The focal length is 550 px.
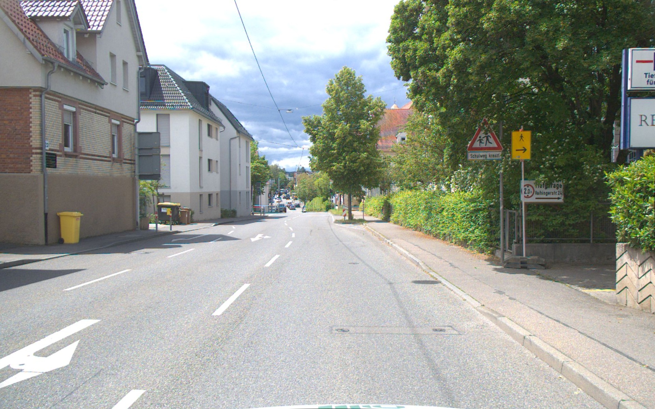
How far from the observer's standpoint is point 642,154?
7868 millimetres

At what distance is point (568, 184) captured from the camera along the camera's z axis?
12.4 meters

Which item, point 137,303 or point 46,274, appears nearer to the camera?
point 137,303

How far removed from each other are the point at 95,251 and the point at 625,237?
15.8 m

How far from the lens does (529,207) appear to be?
12.8 m

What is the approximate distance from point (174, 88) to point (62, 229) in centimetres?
2372

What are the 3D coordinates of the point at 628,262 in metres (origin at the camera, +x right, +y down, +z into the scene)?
(4.23, 0.84, 7.87)

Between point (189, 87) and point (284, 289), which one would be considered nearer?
point (284, 289)

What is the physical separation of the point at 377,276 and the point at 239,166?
160 ft

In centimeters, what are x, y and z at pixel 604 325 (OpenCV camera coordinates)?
(321, 140, 650)

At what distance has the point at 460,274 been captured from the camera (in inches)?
447

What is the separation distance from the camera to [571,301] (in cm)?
817

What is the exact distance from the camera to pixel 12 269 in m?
13.1

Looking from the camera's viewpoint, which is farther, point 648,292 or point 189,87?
point 189,87

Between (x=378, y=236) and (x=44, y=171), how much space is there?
45.9 ft

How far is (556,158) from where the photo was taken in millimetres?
12186

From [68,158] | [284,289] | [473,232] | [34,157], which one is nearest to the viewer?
[284,289]

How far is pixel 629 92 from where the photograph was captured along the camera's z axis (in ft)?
25.7

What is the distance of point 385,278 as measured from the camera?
37.0 ft

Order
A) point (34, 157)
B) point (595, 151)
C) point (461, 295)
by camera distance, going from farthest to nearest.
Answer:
1. point (34, 157)
2. point (595, 151)
3. point (461, 295)

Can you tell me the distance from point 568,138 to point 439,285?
4841 mm

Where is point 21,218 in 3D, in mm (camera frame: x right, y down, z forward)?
(-10513, 560, 18586)

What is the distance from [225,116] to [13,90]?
1539 inches
